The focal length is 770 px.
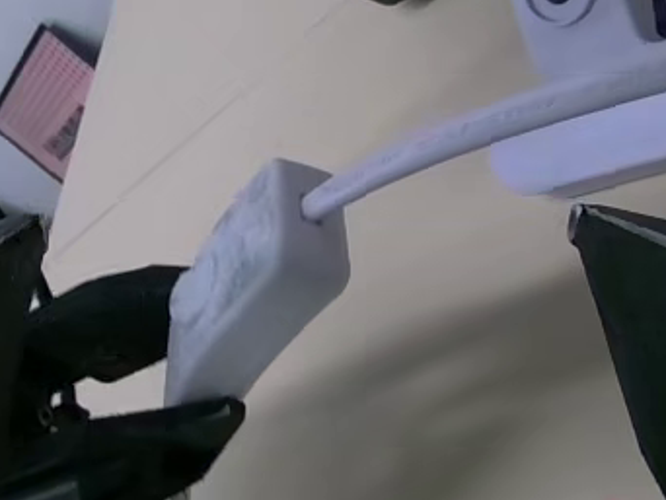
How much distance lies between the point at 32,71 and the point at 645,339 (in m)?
0.836

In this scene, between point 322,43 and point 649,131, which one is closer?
point 649,131

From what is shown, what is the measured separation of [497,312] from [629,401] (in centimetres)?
12.4

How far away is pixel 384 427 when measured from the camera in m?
0.246

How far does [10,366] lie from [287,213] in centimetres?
4.9

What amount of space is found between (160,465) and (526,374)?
10.3cm

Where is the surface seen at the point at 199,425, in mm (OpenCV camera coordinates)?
(-24, 32, 141)

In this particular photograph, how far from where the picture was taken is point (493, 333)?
0.721ft

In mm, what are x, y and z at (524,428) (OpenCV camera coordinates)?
(47, 44, 203)

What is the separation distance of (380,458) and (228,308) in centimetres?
12.8

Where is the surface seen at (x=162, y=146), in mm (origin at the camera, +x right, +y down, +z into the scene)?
(-114, -69, 503)

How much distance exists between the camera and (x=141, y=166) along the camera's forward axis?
0.528 meters

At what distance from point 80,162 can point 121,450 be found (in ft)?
1.937

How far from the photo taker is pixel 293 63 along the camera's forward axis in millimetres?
374

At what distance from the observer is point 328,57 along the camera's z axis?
346mm

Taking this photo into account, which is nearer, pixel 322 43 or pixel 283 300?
pixel 283 300

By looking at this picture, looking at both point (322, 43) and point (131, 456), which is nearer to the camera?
point (131, 456)

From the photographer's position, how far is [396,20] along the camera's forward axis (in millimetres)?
309

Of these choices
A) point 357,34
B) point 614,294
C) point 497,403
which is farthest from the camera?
point 357,34

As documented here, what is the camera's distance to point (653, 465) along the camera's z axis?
3.63 inches

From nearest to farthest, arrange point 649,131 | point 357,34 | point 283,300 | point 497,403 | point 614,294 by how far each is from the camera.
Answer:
1. point 614,294
2. point 283,300
3. point 649,131
4. point 497,403
5. point 357,34

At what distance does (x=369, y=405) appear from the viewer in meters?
0.255

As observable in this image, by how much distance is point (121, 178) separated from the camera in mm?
558
